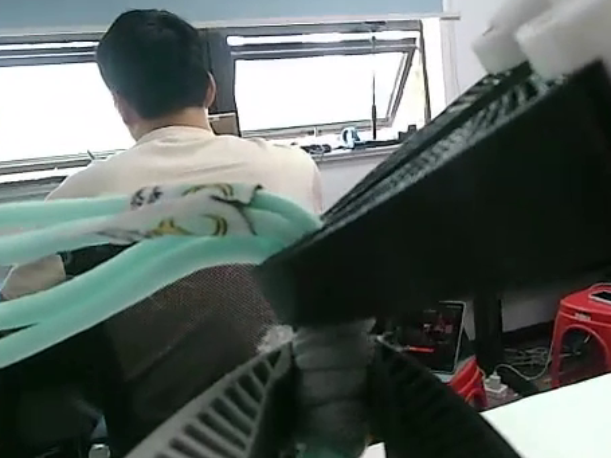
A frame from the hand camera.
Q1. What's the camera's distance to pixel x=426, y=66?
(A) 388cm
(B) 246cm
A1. B

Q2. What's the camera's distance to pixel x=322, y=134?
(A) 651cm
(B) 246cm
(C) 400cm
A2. B

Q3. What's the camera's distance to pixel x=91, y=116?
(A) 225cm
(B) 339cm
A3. A

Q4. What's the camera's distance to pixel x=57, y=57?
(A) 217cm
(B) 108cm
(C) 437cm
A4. A

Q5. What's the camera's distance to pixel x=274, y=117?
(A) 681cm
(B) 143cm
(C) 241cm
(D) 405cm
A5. C

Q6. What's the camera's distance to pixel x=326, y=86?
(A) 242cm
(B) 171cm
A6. A

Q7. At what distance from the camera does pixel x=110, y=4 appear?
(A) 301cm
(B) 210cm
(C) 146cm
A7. B

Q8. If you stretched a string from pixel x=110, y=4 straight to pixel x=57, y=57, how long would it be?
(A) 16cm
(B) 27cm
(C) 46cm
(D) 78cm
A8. B

